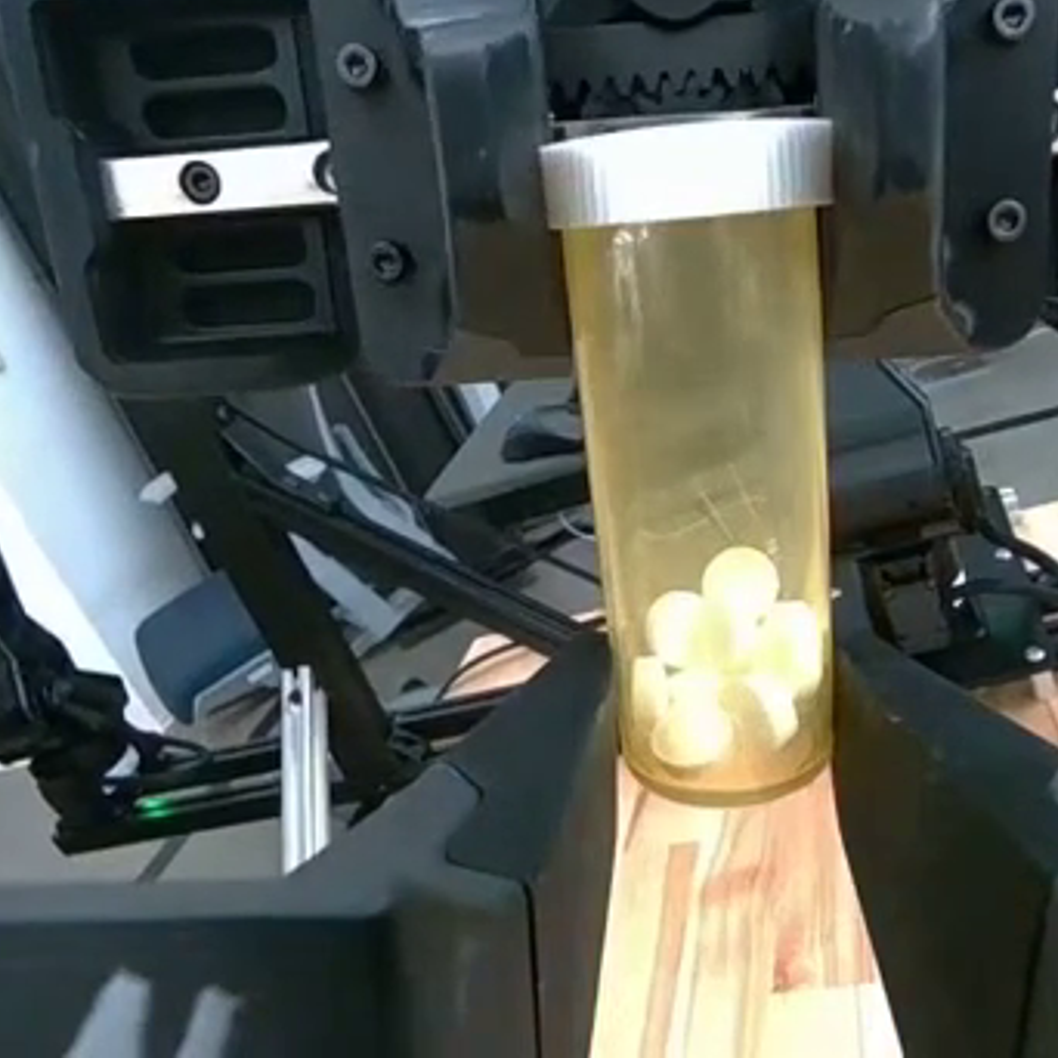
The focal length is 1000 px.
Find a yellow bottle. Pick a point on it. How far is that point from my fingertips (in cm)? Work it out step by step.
Where the fingertips would meet: pixel (737, 671), depth ≈ 10.9 cm
Yellow bottle: pixel (685, 202), depth ≈ 8.5 cm
Forward = object depth - fingertip depth = 8.5 - 10.9 = -2.4 cm
Right of the fingertips ≈ -0.7 cm
Down from the fingertips ≈ -4.4 cm
Total distance = √(forward² + right² + down²) = √((-2.4)² + (-0.7)² + (-4.4)²) = 5.1 cm
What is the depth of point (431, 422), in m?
3.220
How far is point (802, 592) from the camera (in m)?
0.096
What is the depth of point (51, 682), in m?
0.673
